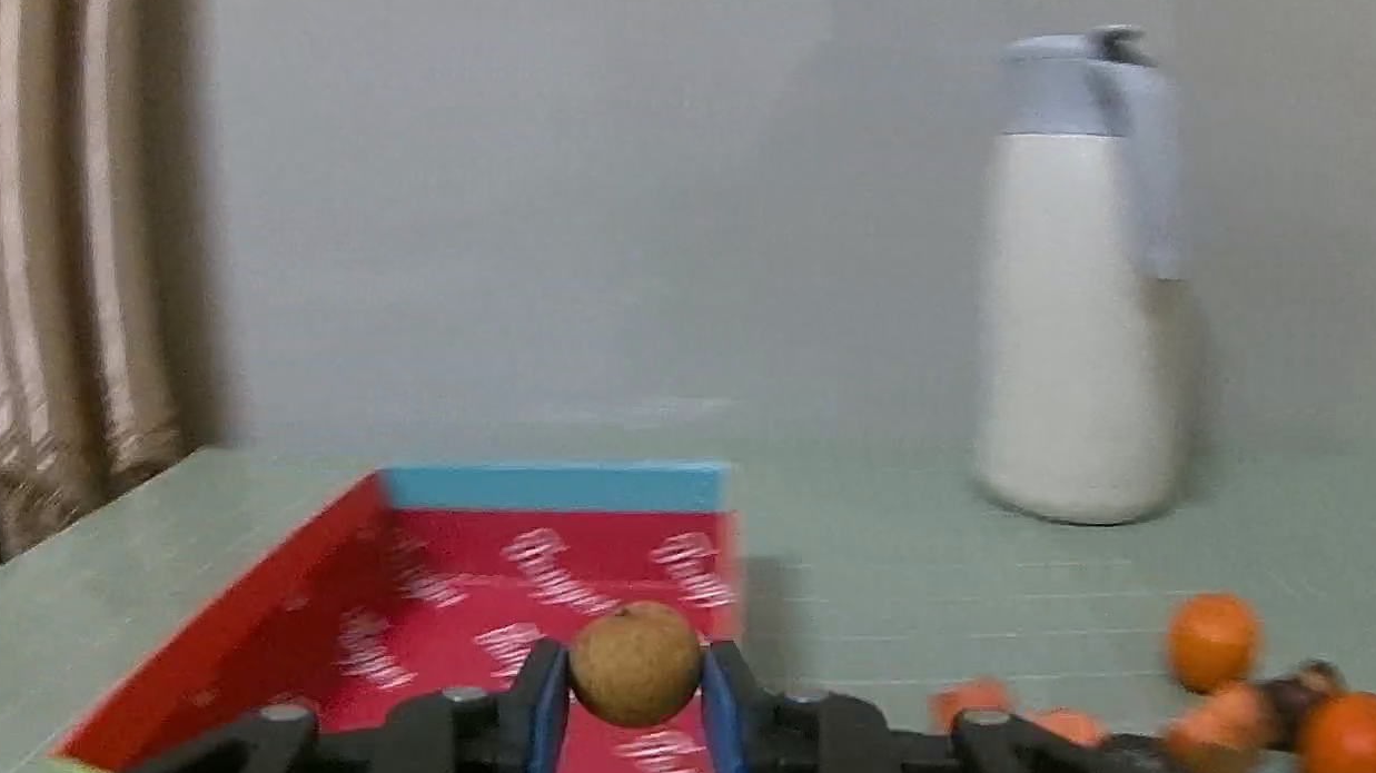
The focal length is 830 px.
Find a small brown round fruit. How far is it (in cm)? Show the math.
Position in the image: (637, 660)
Endpoints: (612, 613), (661, 722)
Size in the image = sqrt((661 - 612)^2 + (722 - 613)^2) = 120 px
Physical size ≈ 2.0 cm
Depth = focal length * physical size / size in the image = 830 * 2.0 / 120 = 13.8 cm
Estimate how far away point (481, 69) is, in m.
0.549
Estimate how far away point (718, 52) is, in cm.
51.4
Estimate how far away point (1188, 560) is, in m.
0.355
